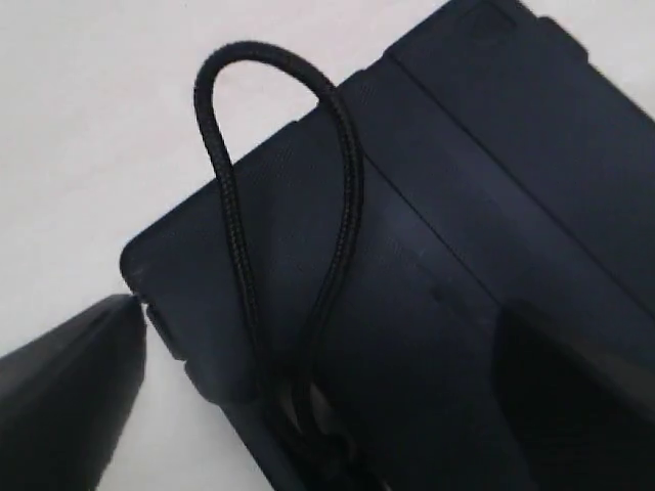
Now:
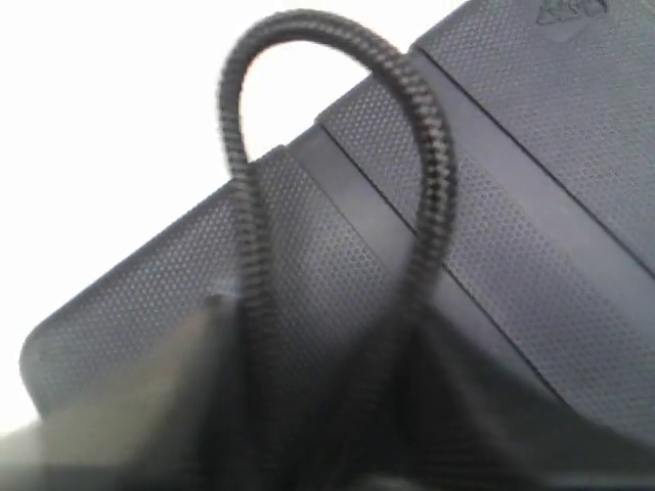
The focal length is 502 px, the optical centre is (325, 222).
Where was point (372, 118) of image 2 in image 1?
[356, 101]
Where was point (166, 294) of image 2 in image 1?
[219, 219]
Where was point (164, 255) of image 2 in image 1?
[217, 193]
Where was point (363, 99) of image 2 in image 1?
[350, 89]
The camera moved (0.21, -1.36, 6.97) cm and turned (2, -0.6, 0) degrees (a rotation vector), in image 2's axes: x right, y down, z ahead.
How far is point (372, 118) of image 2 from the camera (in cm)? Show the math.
In image 1: (356, 101)
Lens distortion: small
Corrected for the turn = (356, 101) rotated by (-2, 0.6, 0) degrees = (361, 119)
Parallax in x = 361 - 372 = -11 px
Pixels from centre = 361 - 325 = 36 px
Depth = (focal length · move right - pixels from centre · move ahead) / parallax = (502 · 0.21 - 36 · 6.97) / (-11) = (105.42 - 250.92) / (-11) = -145.5 / (-11) = 13.2 cm
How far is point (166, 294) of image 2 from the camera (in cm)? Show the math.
In image 1: (219, 219)
Lens distortion: small
Corrected for the turn = (219, 219) rotated by (-2, 0.6, 0) degrees = (224, 237)
Parallax in x = 224 - 166 = 58 px
Pixels from centre = 224 - 325 = -101 px
Depth = (focal length · move right - pixels from centre · move ahead) / parallax = (502 · 0.21 - (-101) · 6.97) / 58 = (105.42 - (-703.97)) / 58 = 809.39 / 58 = 14.0 cm
